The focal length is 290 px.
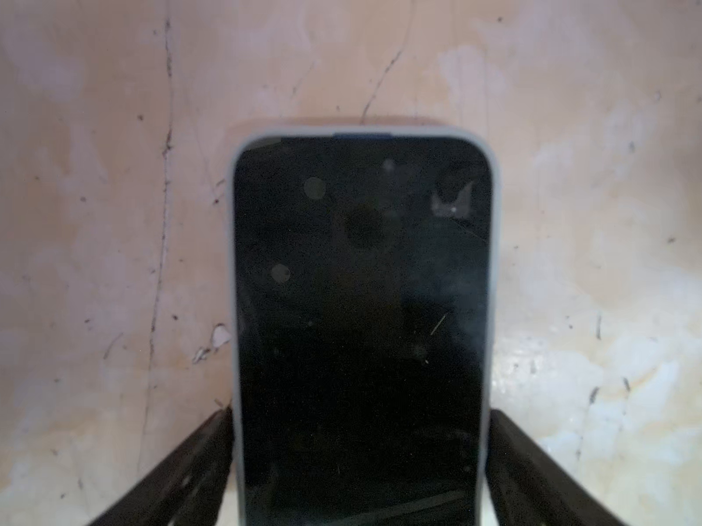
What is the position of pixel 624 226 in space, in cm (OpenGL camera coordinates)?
(8.4, 1.0, -8.9)

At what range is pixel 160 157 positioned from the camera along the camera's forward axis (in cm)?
9.1

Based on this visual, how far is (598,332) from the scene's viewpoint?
0.093 m

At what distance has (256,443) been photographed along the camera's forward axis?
0.088 m

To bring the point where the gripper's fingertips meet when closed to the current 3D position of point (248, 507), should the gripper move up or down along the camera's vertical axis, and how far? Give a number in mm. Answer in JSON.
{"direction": "down", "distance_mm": 18}

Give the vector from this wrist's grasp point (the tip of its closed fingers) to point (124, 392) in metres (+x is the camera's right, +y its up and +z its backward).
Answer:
(-0.076, 0.010, -0.005)

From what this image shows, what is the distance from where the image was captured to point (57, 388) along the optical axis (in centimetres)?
10.0

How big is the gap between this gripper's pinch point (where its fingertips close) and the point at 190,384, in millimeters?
55

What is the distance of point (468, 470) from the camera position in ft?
0.286

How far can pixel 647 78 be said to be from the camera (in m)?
0.084

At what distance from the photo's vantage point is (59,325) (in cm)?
9.8

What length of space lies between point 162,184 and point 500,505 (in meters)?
0.132

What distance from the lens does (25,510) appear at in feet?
0.345

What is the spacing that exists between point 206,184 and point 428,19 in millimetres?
80

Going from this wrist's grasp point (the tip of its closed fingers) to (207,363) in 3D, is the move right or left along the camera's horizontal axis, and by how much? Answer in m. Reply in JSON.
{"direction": "left", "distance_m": 0.048}

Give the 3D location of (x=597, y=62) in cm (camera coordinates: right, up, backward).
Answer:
(7.2, 5.5, -8.4)

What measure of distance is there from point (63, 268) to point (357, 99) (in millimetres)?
104

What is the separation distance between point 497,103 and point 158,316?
4.79 inches

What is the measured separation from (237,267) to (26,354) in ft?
0.262

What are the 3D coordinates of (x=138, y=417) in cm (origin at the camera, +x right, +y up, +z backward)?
(-7.0, -4.8, -10.0)

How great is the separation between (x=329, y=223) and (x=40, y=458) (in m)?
0.123

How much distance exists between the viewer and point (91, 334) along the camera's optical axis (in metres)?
0.098
